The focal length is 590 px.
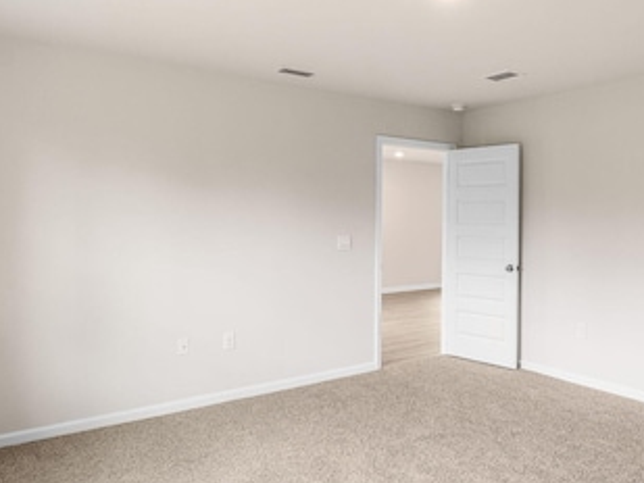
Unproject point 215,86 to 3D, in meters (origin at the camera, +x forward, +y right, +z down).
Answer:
(4.56, -0.72, -1.14)

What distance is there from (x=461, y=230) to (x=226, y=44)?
2.82m

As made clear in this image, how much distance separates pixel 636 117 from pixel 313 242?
9.02 ft

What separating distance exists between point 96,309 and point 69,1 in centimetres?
191

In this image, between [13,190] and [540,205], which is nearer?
[13,190]

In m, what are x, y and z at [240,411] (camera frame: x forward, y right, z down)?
(4.40, -0.52, 1.19)

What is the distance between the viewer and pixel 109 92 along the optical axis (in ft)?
13.9

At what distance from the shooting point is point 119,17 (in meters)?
3.48

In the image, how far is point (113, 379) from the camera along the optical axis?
4310 millimetres

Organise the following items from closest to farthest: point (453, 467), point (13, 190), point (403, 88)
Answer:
point (453, 467) < point (13, 190) < point (403, 88)

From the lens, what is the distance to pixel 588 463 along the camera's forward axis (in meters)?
3.05

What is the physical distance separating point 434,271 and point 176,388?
24.0 feet

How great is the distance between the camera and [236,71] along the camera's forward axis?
14.9ft

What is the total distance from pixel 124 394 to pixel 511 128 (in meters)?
3.75

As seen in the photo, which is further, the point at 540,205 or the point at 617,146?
the point at 540,205

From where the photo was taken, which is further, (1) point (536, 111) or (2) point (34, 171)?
(1) point (536, 111)

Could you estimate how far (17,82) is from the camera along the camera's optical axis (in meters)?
4.00

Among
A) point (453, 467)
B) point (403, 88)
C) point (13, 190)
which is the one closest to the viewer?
point (453, 467)

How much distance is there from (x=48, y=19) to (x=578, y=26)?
114 inches

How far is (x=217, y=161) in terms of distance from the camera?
4.59m

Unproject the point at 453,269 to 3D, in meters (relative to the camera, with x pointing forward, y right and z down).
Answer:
(5.67, 1.31, 0.28)

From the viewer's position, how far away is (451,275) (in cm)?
569

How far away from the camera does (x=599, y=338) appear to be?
172 inches
